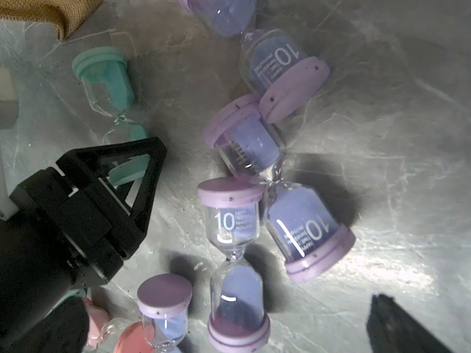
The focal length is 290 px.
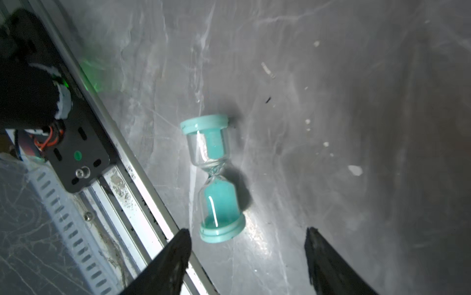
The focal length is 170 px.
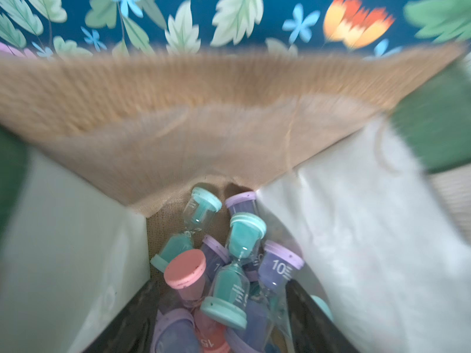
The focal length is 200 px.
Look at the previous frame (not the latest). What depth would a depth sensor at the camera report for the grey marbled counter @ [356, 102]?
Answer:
15.9 cm
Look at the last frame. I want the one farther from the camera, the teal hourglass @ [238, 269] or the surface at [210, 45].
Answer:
the surface at [210, 45]
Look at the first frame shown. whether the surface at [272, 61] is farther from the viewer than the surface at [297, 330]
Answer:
no
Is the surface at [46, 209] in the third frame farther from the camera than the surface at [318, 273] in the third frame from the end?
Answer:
no
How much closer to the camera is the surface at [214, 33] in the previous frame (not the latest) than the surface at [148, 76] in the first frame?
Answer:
6.6 cm
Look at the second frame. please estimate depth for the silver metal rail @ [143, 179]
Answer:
19.0 cm
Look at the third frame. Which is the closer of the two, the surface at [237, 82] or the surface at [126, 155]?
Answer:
the surface at [237, 82]
